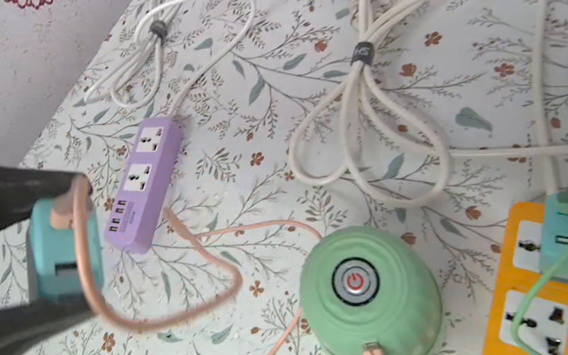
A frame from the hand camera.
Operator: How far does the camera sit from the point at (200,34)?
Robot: approx. 0.65 m
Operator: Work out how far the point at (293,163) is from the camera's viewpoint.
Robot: approx. 0.49 m
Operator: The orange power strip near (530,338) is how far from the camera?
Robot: approx. 0.35 m
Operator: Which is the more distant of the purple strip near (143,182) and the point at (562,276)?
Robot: the purple strip near (143,182)
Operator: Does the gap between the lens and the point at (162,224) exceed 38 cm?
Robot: yes
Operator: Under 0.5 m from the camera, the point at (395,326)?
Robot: yes
